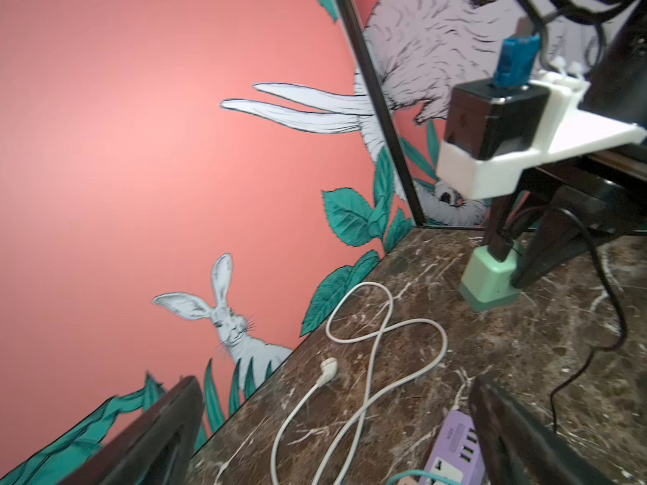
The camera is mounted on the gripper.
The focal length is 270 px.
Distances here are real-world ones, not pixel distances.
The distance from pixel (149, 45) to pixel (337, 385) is 0.719 m.
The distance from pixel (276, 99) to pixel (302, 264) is 0.397 m.
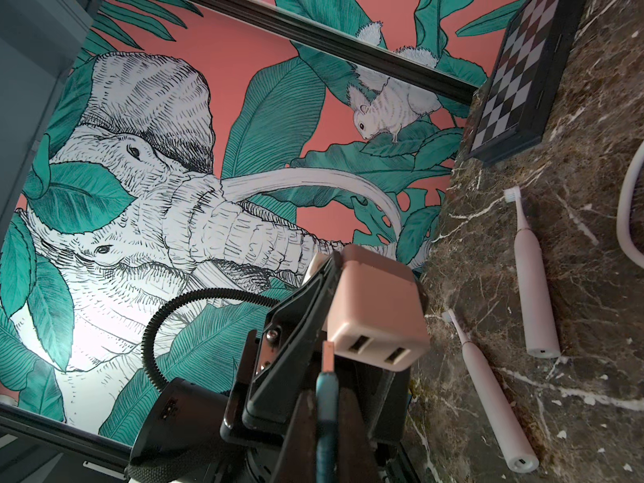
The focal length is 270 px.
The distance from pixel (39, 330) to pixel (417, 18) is 1.035 m.
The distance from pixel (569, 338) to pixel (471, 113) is 0.533 m.
